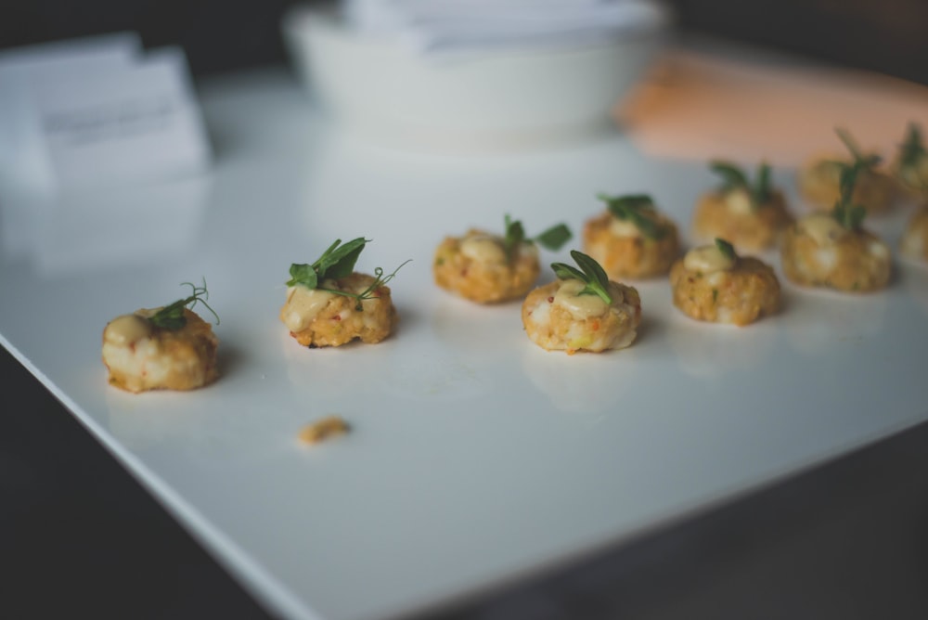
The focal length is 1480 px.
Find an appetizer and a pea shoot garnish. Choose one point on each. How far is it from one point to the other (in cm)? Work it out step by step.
Appetizer: at (494, 262), depth: about 53.7 cm
Pea shoot garnish: at (338, 270), depth: about 50.7 cm
Gap in the image plane: about 5.4 cm
Depth gap = 53.7 - 50.7 = 3.0 cm
Total distance = sqrt(gap in the image plane^2 + depth gap^2) = sqrt(5.4^2 + 3.0^2) = 6.2 cm
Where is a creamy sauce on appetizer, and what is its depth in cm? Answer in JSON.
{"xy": [582, 301], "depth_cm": 50.2}
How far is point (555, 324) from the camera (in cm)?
50.6
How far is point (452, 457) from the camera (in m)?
0.46
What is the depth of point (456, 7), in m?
0.71
